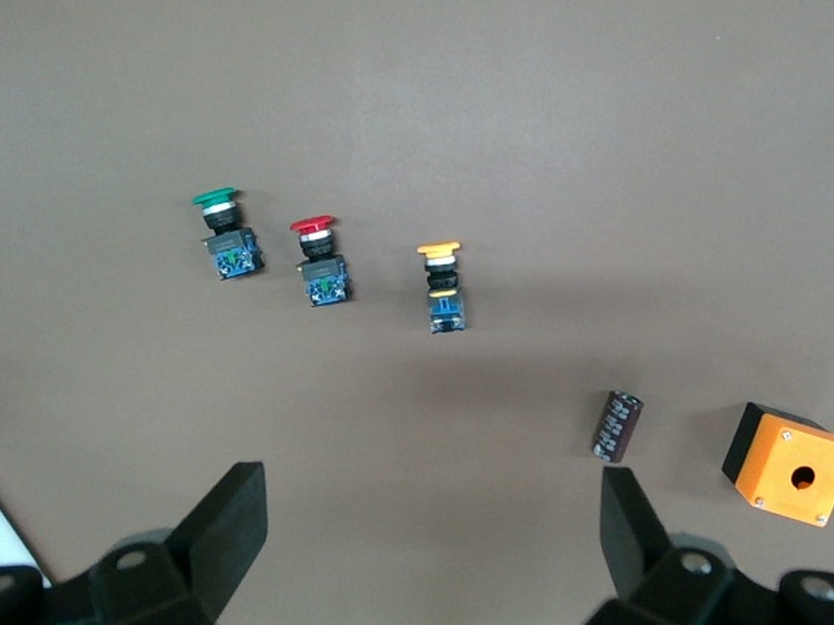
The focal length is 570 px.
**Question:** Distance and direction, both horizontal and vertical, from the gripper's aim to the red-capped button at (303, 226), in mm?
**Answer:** 138 millimeters to the left, 60 millimeters up

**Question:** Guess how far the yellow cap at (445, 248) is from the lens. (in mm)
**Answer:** About 506 millimeters

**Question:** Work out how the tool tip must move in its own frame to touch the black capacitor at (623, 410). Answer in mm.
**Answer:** 150 millimeters to the right, 110 millimeters down, 354 millimeters forward

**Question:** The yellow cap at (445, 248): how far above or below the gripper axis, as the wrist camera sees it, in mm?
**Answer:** 41 millimeters up

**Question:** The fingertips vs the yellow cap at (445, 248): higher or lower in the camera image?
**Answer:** Lower

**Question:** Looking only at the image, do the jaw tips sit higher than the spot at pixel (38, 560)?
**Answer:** Yes

